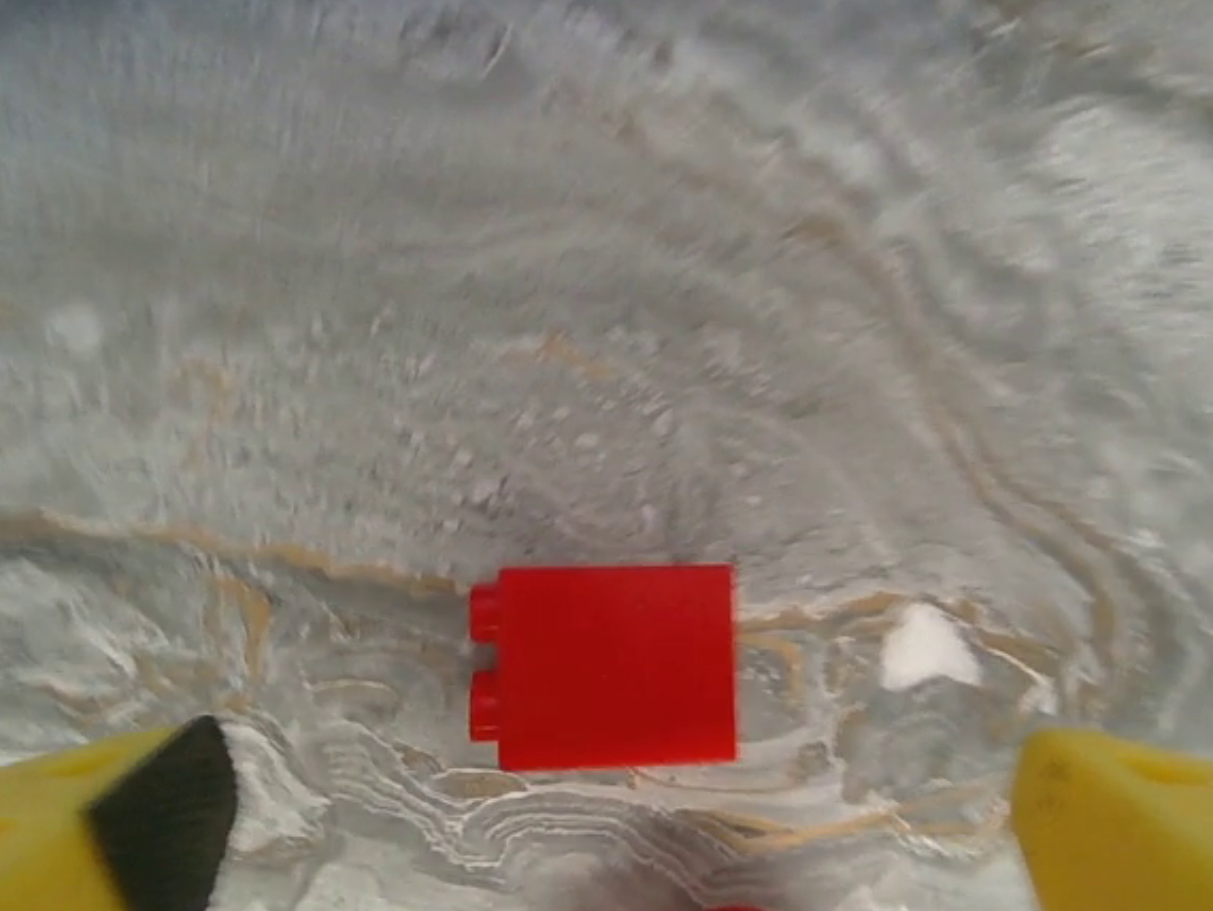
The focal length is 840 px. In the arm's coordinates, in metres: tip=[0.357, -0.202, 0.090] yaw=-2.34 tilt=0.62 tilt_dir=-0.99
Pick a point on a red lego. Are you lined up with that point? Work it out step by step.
Red lego: pixel (613, 677)
Where the gripper would land if lowered straight down: (576, 722)
Error right in the picture ≈ 0.006 m
Error up in the picture ≈ 0.007 m
Picture right, in the arm's axes = (cos(yaw), sin(yaw)) = (cos(-2.34), sin(-2.34)) = (-0.696, -0.718)
Picture up, in the arm's axes = (-sin(yaw), cos(yaw)) = (0.718, -0.696)
Move = error right × picture right + error up × picture up = 0.006 × (-0.696, -0.718) + 0.007 × (0.718, -0.696) = (0.001, -0.009) m
Target = tip + move = (0.357, -0.202) + (0.001, -0.009) = (0.358, -0.211) m
Distance to move = √(0.001² + (-0.009)²) = 0.009 m
Lined up (within 0.02 m)? 0.009 < 0.02, so yes
